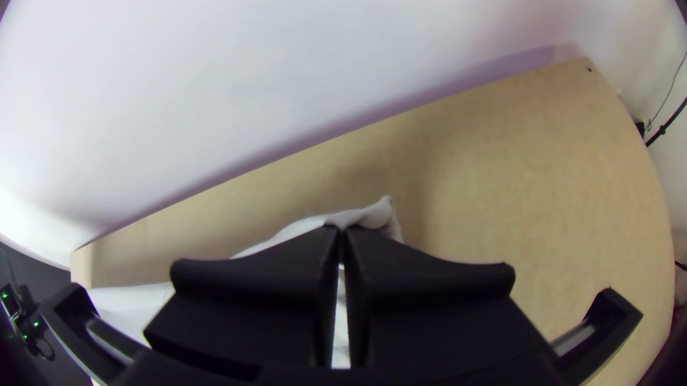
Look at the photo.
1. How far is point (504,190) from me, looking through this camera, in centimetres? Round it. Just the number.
15
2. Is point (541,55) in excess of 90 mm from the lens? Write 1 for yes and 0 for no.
1
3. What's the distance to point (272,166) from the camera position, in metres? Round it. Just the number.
0.22
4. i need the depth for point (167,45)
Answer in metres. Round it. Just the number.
0.12
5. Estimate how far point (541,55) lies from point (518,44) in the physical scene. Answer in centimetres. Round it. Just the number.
5
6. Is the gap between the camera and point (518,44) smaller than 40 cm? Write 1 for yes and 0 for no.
1
